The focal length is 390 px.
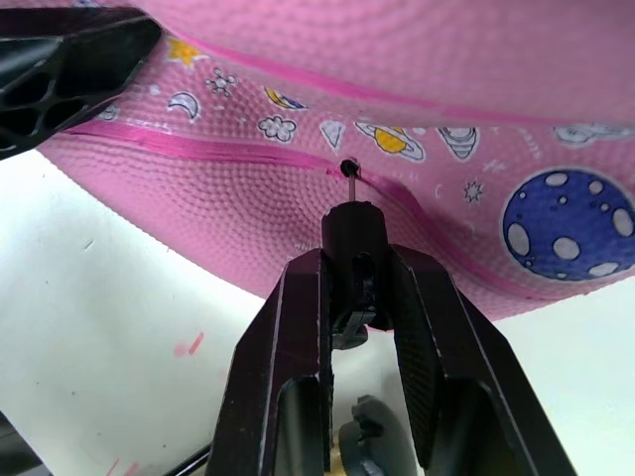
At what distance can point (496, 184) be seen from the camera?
0.304 ft

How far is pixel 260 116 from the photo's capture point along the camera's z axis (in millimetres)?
111

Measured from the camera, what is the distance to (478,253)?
0.10 meters

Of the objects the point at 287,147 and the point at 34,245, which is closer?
the point at 287,147

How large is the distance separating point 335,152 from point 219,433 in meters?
0.08

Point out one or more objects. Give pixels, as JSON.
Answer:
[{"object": "thin needle", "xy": [350, 183]}]

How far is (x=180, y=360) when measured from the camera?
0.22 m

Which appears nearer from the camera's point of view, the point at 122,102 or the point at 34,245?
the point at 122,102

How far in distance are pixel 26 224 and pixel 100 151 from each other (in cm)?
20.3

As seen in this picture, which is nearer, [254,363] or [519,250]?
[254,363]

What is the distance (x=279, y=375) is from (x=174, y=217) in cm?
7.4

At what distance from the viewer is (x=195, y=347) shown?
0.714 feet

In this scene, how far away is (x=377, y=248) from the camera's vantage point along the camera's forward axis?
9.2 centimetres

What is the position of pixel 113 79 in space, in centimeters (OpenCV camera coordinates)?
(-5.1, -3.9, 9.6)

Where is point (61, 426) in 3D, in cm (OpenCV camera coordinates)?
(-15.9, 11.9, 23.9)

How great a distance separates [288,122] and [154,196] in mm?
45

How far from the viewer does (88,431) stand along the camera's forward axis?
234 mm

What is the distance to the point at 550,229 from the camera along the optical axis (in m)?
0.09
